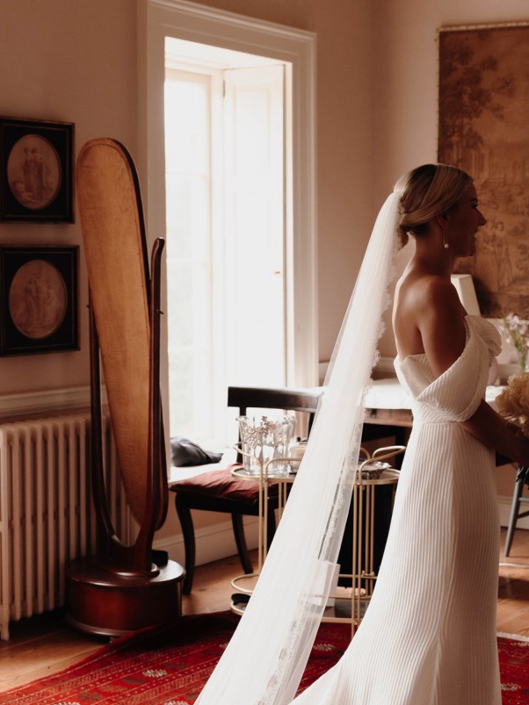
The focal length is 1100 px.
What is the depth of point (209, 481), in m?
4.992
